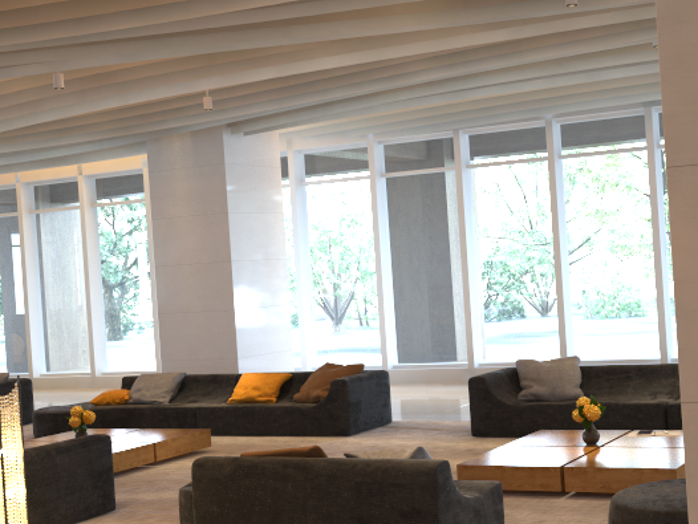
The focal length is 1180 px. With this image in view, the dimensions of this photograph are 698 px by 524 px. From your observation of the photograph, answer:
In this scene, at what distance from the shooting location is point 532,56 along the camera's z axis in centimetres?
1077

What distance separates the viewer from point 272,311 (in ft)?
52.4

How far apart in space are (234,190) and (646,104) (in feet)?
17.8

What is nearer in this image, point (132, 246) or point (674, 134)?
point (674, 134)

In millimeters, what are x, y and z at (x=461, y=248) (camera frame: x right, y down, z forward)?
(1556, -184, 16269)

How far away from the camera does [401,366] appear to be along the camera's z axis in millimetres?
16963

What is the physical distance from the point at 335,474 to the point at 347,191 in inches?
434

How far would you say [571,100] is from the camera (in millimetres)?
14606

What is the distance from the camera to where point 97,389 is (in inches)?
771

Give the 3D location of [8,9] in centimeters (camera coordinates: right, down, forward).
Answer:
(-246, -183, 886)

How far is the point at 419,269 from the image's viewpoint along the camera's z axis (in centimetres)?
1686

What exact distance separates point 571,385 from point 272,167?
6553 mm

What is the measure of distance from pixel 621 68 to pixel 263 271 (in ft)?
19.2

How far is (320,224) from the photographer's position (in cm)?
1771

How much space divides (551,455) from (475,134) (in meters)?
8.58

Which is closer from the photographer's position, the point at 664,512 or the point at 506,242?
the point at 664,512

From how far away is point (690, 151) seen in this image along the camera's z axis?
3019mm

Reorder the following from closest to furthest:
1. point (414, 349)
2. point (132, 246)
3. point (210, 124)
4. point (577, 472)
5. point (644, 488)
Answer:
point (644, 488), point (577, 472), point (210, 124), point (414, 349), point (132, 246)

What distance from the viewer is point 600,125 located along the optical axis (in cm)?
1539

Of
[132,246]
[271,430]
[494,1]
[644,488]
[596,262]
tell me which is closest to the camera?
[644,488]

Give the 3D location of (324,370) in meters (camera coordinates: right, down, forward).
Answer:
(-0.25, 1.15, 12.53)

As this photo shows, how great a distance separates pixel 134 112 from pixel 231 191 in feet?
5.56

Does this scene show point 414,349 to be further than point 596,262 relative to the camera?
Yes
